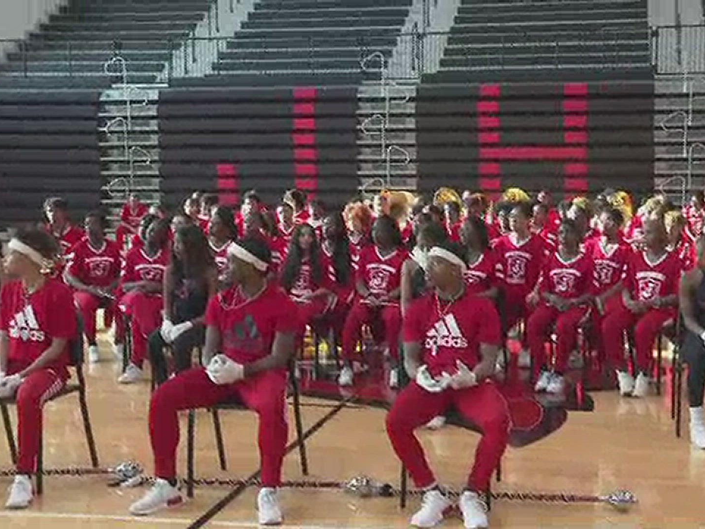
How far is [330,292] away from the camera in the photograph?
7395 millimetres

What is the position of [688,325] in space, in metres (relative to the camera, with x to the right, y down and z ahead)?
(1.84, 0.33, 5.61)

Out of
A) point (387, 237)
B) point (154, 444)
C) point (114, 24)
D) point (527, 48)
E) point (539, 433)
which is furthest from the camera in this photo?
point (114, 24)

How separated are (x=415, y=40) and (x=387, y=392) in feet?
34.5

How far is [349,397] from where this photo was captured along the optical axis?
6979mm

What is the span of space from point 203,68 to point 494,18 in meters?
5.02

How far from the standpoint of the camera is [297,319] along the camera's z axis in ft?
16.0

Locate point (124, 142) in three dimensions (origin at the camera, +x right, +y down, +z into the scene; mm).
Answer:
(-3692, -1977, 16895)

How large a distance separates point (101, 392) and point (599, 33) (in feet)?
36.8

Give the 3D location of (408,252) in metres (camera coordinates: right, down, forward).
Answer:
(0.39, -0.08, 7.26)

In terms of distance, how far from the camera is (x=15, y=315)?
16.6 feet

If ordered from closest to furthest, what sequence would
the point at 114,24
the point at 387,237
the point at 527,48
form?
the point at 387,237
the point at 527,48
the point at 114,24

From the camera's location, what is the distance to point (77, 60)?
1833 cm

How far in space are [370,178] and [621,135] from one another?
3801 millimetres

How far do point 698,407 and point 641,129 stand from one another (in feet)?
31.3

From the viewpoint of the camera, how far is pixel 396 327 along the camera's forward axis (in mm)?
7103

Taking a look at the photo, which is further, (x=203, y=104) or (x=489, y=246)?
(x=203, y=104)

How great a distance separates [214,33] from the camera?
61.7 feet

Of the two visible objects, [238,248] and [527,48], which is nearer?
[238,248]

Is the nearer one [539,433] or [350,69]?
[539,433]

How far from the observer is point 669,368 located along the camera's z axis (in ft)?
25.1

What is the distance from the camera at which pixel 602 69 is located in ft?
49.6

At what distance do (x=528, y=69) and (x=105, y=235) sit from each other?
917 cm
